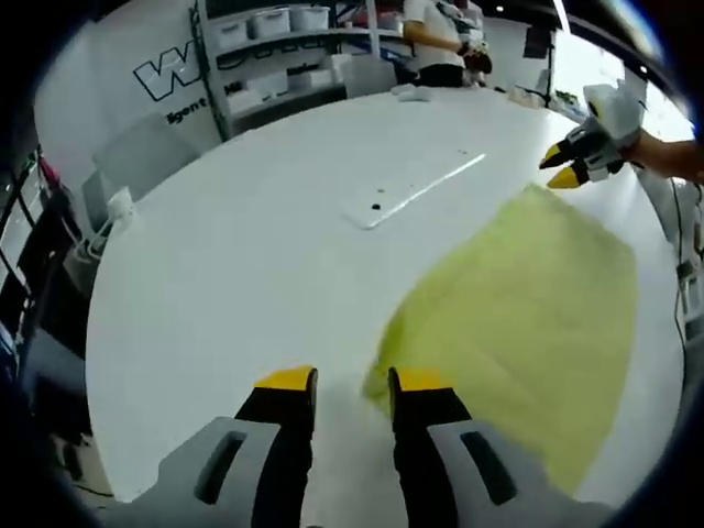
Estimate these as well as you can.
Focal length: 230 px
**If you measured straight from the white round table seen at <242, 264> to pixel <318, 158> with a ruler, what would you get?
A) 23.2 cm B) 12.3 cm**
A

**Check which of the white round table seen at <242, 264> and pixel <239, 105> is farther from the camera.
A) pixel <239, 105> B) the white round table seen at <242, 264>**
A

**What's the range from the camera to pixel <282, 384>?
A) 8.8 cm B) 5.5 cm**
A

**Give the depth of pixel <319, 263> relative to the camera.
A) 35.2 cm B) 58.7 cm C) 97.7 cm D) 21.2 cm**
D

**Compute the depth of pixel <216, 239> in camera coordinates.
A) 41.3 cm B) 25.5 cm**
B

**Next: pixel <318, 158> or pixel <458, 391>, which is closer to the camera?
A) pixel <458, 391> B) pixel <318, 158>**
A

